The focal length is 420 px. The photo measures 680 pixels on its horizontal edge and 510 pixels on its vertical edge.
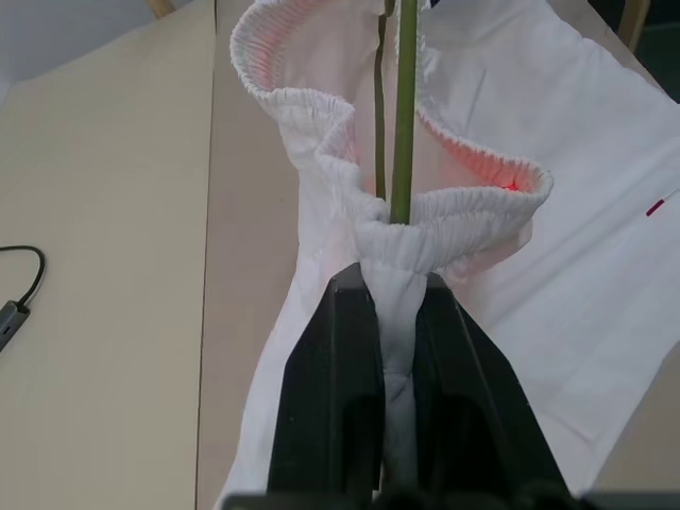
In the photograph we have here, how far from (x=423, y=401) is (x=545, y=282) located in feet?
0.752

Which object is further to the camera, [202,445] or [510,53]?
[510,53]

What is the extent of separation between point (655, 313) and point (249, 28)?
0.253m

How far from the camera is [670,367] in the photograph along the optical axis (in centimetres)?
22.0

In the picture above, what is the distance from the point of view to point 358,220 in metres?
0.074

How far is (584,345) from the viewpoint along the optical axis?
23.7cm

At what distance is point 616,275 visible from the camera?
0.249m

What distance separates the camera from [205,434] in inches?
11.44

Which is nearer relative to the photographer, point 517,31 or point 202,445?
point 202,445

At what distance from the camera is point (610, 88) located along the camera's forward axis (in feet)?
1.059

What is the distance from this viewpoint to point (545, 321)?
0.249 metres

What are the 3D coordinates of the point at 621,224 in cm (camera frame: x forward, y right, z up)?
(26.2, 17.8, 1.9)

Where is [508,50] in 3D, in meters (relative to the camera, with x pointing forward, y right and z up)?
(0.369, 0.150, 0.182)

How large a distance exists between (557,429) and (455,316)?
202mm

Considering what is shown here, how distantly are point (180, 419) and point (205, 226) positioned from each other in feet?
0.571

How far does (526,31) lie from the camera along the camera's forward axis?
0.371 metres

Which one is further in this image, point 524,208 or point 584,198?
point 584,198
